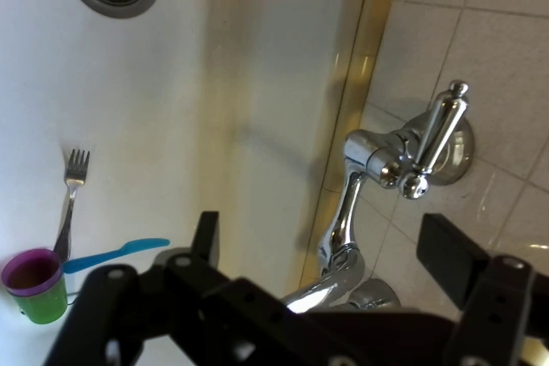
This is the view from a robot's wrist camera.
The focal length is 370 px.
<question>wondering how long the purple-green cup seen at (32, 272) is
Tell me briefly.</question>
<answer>I'd say 0.118 m.</answer>
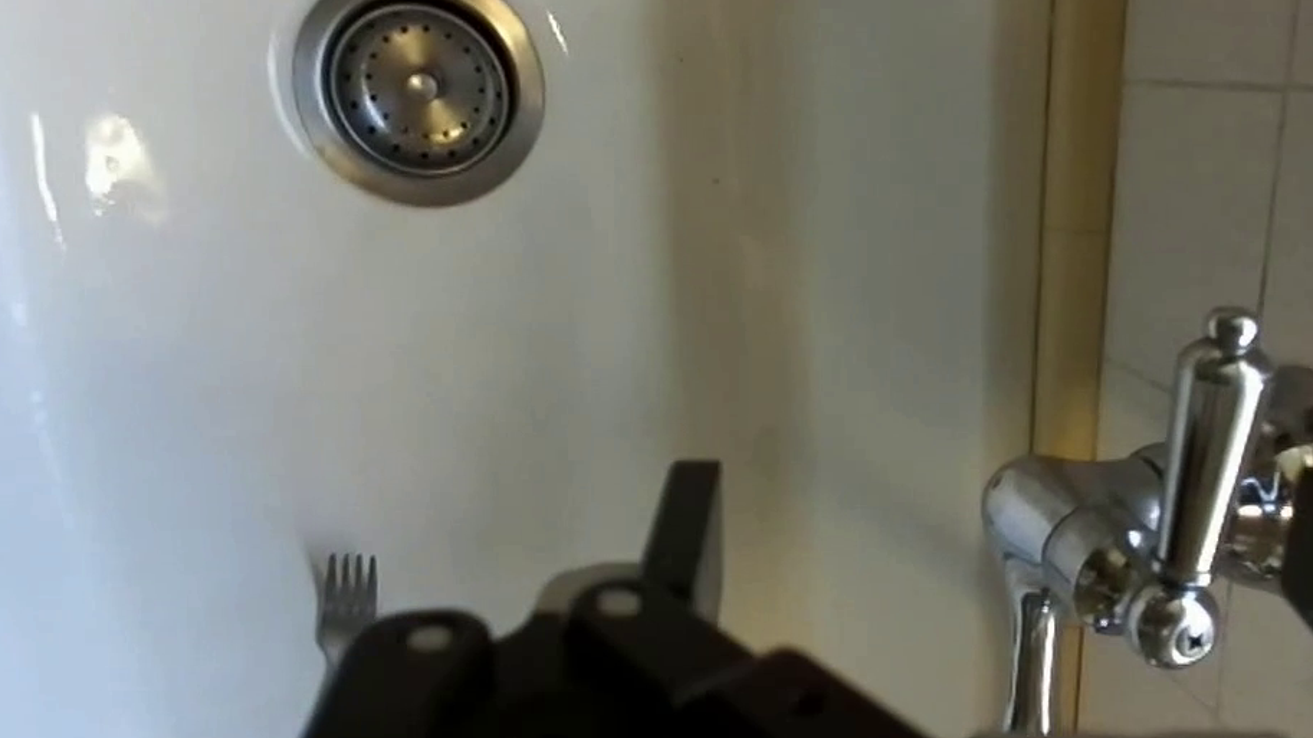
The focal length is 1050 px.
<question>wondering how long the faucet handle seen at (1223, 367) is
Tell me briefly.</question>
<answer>I'd say 0.063 m.</answer>
